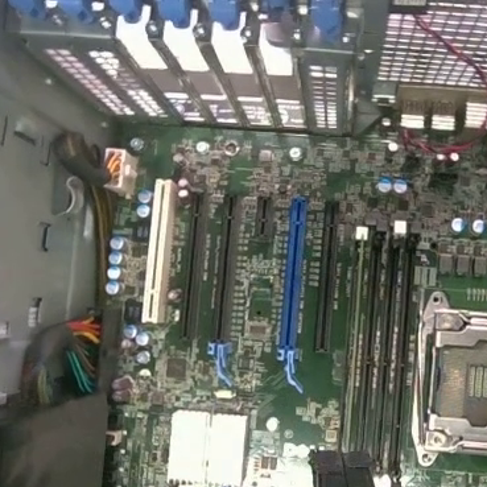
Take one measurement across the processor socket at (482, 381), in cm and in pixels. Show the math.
Real size ≈ 8.4 cm
Edge pixels: (478, 455), (486, 312)
Size in the image = √((486 − 478)² + (455 − 312)²) = 143 px
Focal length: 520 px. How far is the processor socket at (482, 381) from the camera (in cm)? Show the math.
Distance from the camera = focal length × real size ÷ size in the image = 520 × 8.4 ÷ 143 = 30.5 cm
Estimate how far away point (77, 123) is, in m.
0.28
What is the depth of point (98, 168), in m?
0.28
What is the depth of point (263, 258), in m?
0.32
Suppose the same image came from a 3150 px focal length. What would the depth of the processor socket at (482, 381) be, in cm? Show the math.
Distance from the camera = focal length × real size ÷ size in the image = 3150 × 8.4 ÷ 143 = 185.0 cm
